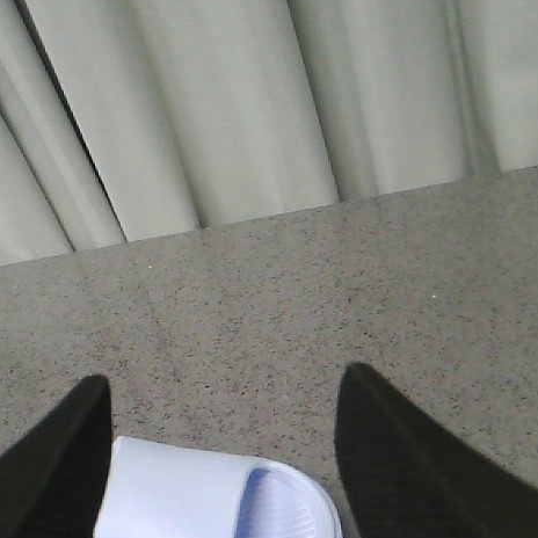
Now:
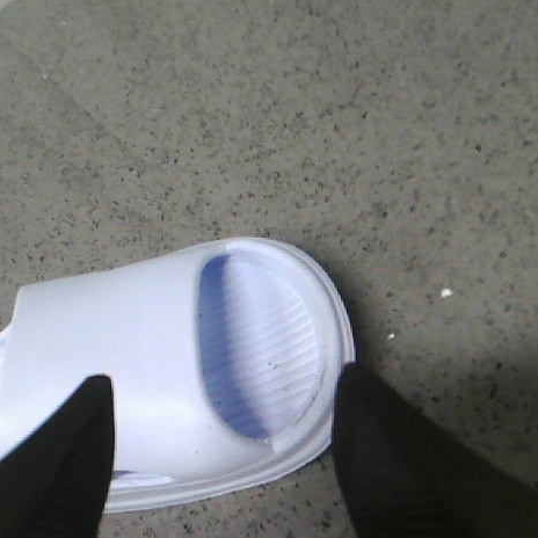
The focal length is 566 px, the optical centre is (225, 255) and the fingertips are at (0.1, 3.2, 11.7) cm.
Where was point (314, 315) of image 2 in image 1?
[319, 533]
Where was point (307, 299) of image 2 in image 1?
[317, 520]
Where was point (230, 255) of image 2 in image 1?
[269, 471]
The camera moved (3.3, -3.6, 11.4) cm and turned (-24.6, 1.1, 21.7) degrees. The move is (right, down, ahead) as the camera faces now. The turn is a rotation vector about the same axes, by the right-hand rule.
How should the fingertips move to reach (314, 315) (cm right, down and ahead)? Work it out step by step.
In image 1: (319, 533)
Lens distortion: small
With the camera's turn undone = (319, 533) rotated by (24.6, -1.1, -21.7) degrees = (344, 229)
Shift in y = 229 − 315 = -86 px
Pixels from centre = 229 − 255 = -26 px
Depth = (focal length × move down − pixels from centre × move ahead) ÷ shift = (566 × (-3.6) − (-26) × 11.4) ÷ (-86) = (-2037.6 − (-296.4)) ÷ (-86) = -1741.2 ÷ (-86) = 20.2 cm
Right of the camera = (x − centre x) × depth ÷ focal length = (314 − 225) × 20.2 ÷ 566 = 3.2 cm
Down from the camera = (y − centre y) × depth ÷ focal length = (315 − 255) × 20.2 ÷ 566 = 2.1 cm
Offset = (right, down, depth) − fingertips = (3.2, 2.1, 20.2) − (0.1, 3.2, 11.7) = (3.1, -1.1, 8.5) cm
Between the fingers? no
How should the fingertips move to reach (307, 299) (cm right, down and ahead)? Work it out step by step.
In image 1: (317, 520)
Lens distortion: small
With the camera's turn undone = (317, 520) rotated by (24.6, -1.1, -21.7) degrees = (339, 220)
Shift in y = 220 − 299 = -79 px
Pixels from centre = 220 − 255 = -35 px
Depth = (focal length × move down − pixels from centre × move ahead) ÷ shift = (566 × (-3.6) − (-35) × 11.4) ÷ (-79) = (-2037.6 − (-399)) ÷ (-79) = -1638.6 ÷ (-79) = 20.7 cm
Right of the camera = (x − centre x) × depth ÷ focal length = (307 − 225) × 20.7 ÷ 566 = 3.0 cm
Down from the camera = (y − centre y) × depth ÷ focal length = (299 − 255) × 20.7 ÷ 566 = 1.6 cm
Offset = (right, down, depth) − fingertips = (3.0, 1.6, 20.7) − (0.1, 3.2, 11.7) = (2.9, -1.6, 9.0) cm
Between the fingers? no
